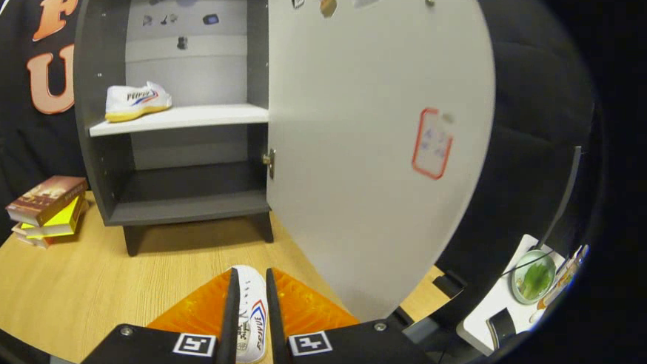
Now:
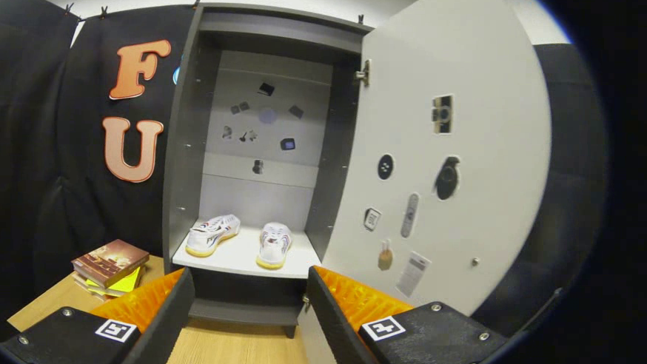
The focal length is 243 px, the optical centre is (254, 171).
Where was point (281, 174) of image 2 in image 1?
[208, 46]
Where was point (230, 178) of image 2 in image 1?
[155, 60]
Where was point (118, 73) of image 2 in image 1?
[41, 19]
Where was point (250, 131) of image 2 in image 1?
[170, 14]
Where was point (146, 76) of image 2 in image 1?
[68, 12]
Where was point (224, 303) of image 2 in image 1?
[174, 200]
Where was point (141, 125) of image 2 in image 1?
[63, 52]
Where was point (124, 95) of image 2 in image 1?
[47, 33]
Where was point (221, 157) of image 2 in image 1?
[143, 42]
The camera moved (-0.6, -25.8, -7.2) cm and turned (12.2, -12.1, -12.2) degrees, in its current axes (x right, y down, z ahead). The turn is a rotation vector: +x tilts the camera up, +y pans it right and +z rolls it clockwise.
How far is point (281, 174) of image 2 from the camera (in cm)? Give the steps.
Same point in image 1: (208, 46)
Lens distortion: too large to triangulate
Depth by eye ≈ 70.6 cm
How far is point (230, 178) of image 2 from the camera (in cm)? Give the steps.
Same point in image 1: (155, 60)
Lens distortion: too large to triangulate
Depth by eye ≈ 71.1 cm
